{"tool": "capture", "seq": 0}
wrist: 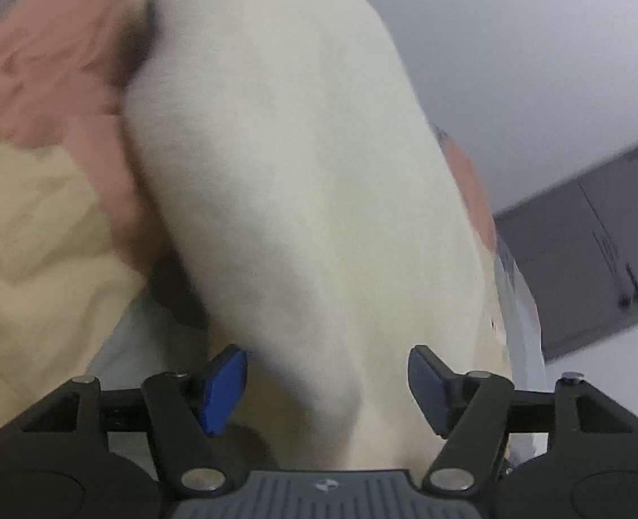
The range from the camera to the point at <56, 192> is 0.15 m.
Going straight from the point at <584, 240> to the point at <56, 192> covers 1.89 m.
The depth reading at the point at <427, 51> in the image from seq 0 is 1.55 m.
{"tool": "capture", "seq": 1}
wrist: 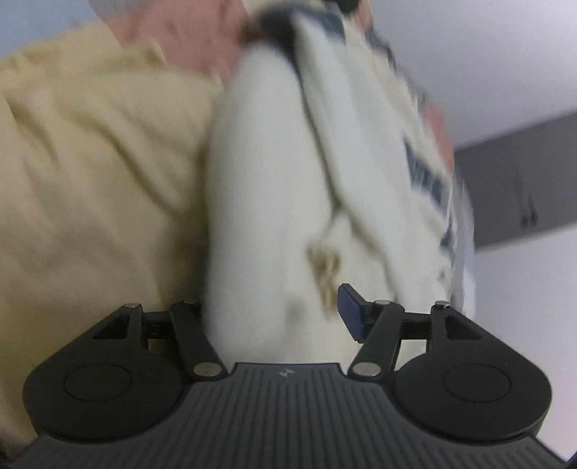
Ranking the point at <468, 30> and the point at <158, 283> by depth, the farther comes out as the point at <468, 30>.
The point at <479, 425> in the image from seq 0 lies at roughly 0.08 m from the camera.
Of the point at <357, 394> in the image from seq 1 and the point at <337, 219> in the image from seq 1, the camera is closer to the point at <357, 394> in the image from seq 1.
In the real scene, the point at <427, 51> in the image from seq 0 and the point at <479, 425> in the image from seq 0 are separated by 1.77 m, point to point.
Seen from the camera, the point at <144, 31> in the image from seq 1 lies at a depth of 0.15 m.
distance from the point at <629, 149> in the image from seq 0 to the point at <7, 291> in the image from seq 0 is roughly 2.27 m
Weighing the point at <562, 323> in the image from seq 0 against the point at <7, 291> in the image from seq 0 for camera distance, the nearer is the point at <7, 291> in the image from seq 0.
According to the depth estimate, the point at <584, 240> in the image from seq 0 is 1.56 m from the camera.
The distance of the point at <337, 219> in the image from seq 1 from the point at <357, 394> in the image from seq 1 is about 0.20 m.
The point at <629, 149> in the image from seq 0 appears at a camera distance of 1.60 m.
